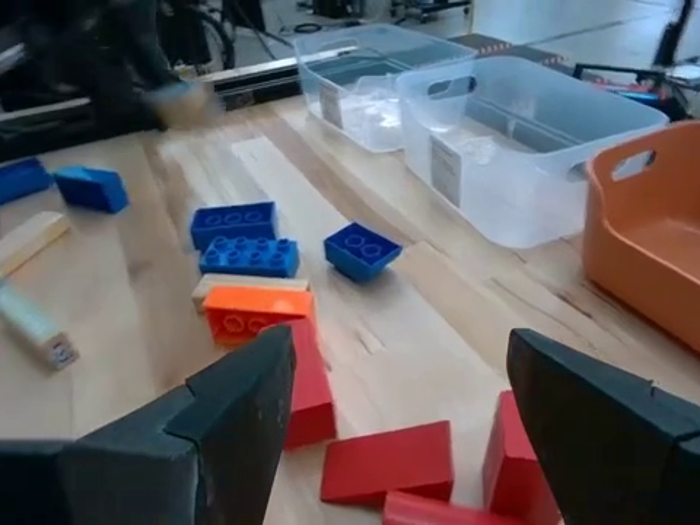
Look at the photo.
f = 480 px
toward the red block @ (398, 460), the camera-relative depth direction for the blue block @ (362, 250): closer
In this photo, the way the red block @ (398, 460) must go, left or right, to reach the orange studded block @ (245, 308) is left.
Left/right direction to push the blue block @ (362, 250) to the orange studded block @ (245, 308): left.
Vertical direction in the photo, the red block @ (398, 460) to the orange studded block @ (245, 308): up.
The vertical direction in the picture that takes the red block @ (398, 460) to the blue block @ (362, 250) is up.
